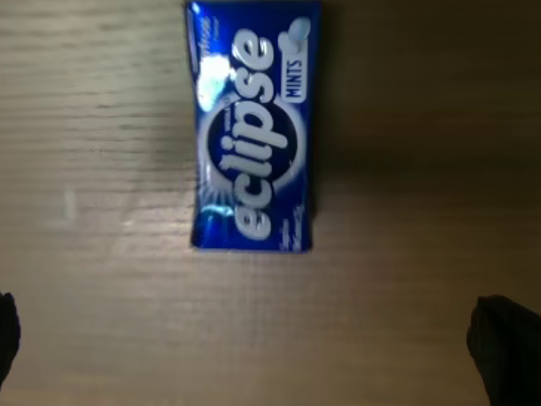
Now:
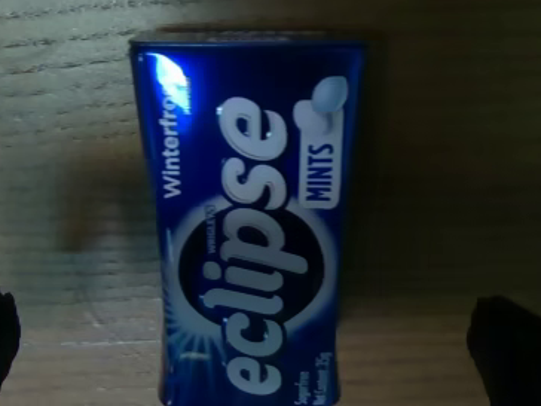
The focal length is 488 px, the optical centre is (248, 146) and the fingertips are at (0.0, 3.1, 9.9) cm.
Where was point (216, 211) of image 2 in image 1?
[230, 102]
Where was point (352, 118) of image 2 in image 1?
[314, 45]
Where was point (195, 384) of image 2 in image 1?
[214, 228]
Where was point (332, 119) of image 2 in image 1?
[300, 44]
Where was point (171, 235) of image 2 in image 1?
[203, 117]
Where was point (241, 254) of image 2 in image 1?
[245, 132]
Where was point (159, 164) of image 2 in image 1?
[197, 70]
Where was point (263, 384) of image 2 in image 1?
[258, 228]
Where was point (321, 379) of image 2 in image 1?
[297, 227]
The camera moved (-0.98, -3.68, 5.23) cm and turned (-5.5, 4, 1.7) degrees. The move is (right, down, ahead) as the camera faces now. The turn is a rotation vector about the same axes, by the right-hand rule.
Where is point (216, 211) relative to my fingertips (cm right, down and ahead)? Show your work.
In image 1: (230, 102)
Lens distortion: small
Without the rotation = (230, 102) rotated by (5.5, -4, -1.7) degrees = (193, 55)
Disparity in y = 55 - 211 = -156 px
Pixels from centre = 55 - 146 = -91 px
Depth = (focal length * move down - pixels from centre * move ahead) / disparity = (488 * (-3.68) - (-91) * 5.23) / (-156) = (-1795.84 - (-475.93)) / (-156) = -1319.91 / (-156) = 8.5 cm
Right of the camera = (x - centre x) * depth / focal length = (216 - 248) * 8.5 / 488 = -0.6 cm
Down from the camera = (y - centre y) * depth / focal length = (211 - 146) * 8.5 / 488 = 1.1 cm
From the fingertips = (right, down, depth) - fingertips = (-0.6, 1.1, 8.5) - (0.0, 3.1, 9.9) = (-0.6, -2.0, -1.4) cm
If I closed now, would that point be between the fingertips? no
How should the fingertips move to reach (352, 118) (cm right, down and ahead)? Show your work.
In image 1: (314, 45)
Lens distortion: small
Without the rotation = (314, 45) rotated by (5.5, -4, -1.7) degrees = (277, -6)
Disparity in y = -6 - 118 = -124 px
Pixels from centre = -6 - 146 = -152 px
Depth = (focal length * move down - pixels from centre * move ahead) / disparity = (488 * (-3.68) - (-152) * 5.23) / (-124) = (-1795.84 - (-794.96)) / (-124) = -1000.88 / (-124) = 8.1 cm
Right of the camera = (x - centre x) * depth / focal length = (352 - 248) * 8.1 / 488 = 1.7 cm
Down from the camera = (y - centre y) * depth / focal length = (118 - 146) * 8.1 / 488 = -0.5 cm
From the fingertips = (right, down, depth) - fingertips = (1.7, -0.5, 8.1) - (0.0, 3.1, 9.9) = (1.7, -3.6, -1.8) cm
If I closed now, would that point be between the fingertips? no
